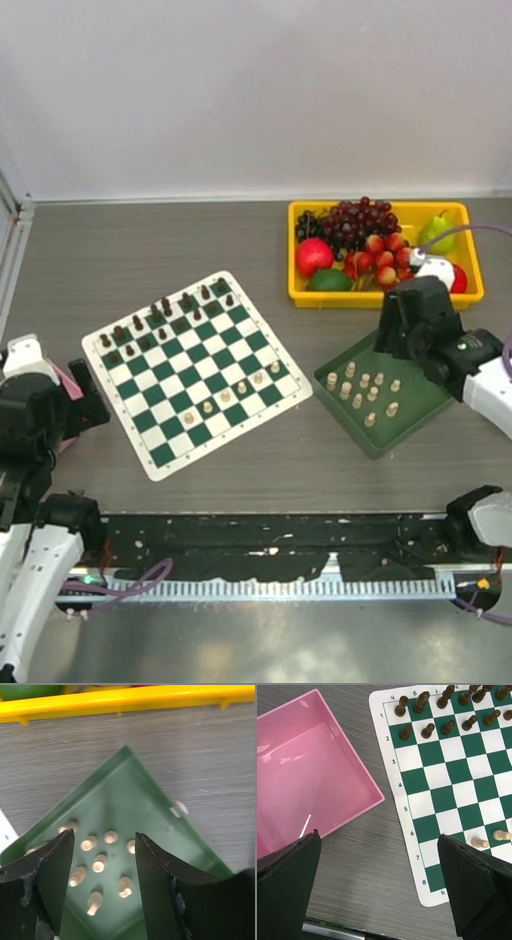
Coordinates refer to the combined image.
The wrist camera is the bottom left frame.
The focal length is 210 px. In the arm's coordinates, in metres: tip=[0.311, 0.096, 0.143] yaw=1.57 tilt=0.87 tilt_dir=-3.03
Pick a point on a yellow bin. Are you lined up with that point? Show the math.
Yellow bin: at (96, 703)
Where the gripper would land if lowered straight down: (117, 825)
Offset right in the image ≈ -0.021 m
Offset up in the image ≈ 0.135 m
Image right, in the arm's axes = (cos(yaw), sin(yaw)) = (cos(1.57), sin(1.57)) = (0.001, 1.000)
Image up, in the arm's axes = (-sin(yaw), cos(yaw)) = (-1.000, 0.001)
Move = offset right · image right + offset up · image up = -0.021 · (0.001, 1.000) + 0.135 · (-1.000, 0.001) = (-0.135, -0.021) m
Goal = tip + move = (0.311, 0.096) + (-0.135, -0.021) = (0.176, 0.075) m
Length of the move = √((-0.135)² + (-0.021)²) = 0.137 m
Lined up (within 0.02 m)? 0.137 ≥ 0.02, so no
